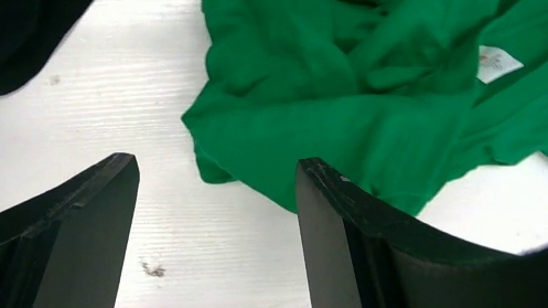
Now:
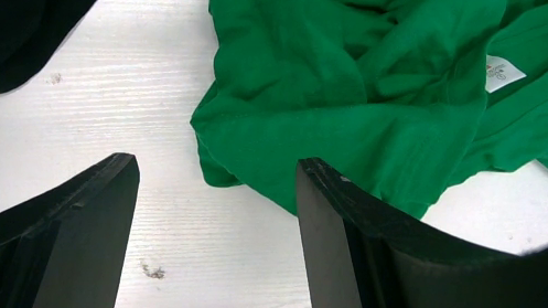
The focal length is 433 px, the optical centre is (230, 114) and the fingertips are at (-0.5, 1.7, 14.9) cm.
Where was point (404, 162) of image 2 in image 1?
[393, 153]
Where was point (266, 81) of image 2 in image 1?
[256, 76]
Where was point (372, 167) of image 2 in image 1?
[360, 159]
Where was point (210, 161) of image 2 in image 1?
[202, 157]
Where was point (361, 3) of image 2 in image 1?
out of view
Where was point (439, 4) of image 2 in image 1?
out of view
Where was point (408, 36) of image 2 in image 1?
[397, 28]
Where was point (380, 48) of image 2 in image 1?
[370, 40]
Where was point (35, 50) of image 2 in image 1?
[33, 52]
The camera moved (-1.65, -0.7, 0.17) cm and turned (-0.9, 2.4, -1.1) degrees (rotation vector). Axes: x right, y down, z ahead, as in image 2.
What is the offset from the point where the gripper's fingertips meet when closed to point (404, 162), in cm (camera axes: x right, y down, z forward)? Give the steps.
Same point in image 1: (393, 153)
Lens distortion: small
Corrected for the turn = (393, 153) rotated by (0.9, -2.4, 1.1) degrees = (372, 149)
Shift in x = 372 - 404 = -32 px
Pixels from centre = 372 - 230 = 142 px
Depth = (focal length · move right - pixels from centre · move ahead) / shift = (433 · (-1.65) - 142 · 0.17) / (-32) = (-714.45 - 24.14) / (-32) = -738.59 / (-32) = 23.1 cm
Right of the camera = (x - centre x) · depth / focal length = (404 - 230) · 23.1 / 433 = 9.3 cm
Down from the camera = (y - centre y) · depth / focal length = (162 - 114) · 23.1 / 433 = 2.6 cm
From the fingertips = (right, down, depth) - fingertips = (9.3, 2.6, 23.1) - (-0.5, 1.7, 14.9) = (9.8, 0.9, 8.2) cm
If I closed now, would that point be between the fingertips? no
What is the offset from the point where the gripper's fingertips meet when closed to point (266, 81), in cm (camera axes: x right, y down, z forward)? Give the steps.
Same point in image 1: (256, 76)
Lens distortion: small
Corrected for the turn = (256, 76) rotated by (0.9, -2.4, 1.1) degrees = (239, 70)
Shift in x = 239 - 266 = -27 px
Pixels from centre = 239 - 230 = 9 px
Depth = (focal length · move right - pixels from centre · move ahead) / shift = (433 · (-1.65) - 9 · 0.17) / (-27) = (-714.45 - 1.53) / (-27) = -715.98 / (-27) = 26.5 cm
Right of the camera = (x - centre x) · depth / focal length = (266 - 230) · 26.5 / 433 = 2.2 cm
Down from the camera = (y - centre y) · depth / focal length = (81 - 114) · 26.5 / 433 = -2.0 cm
From the fingertips = (right, down, depth) - fingertips = (2.2, -2.0, 26.5) - (-0.5, 1.7, 14.9) = (2.7, -3.7, 11.6) cm
If I closed now, would that point be between the fingertips? no
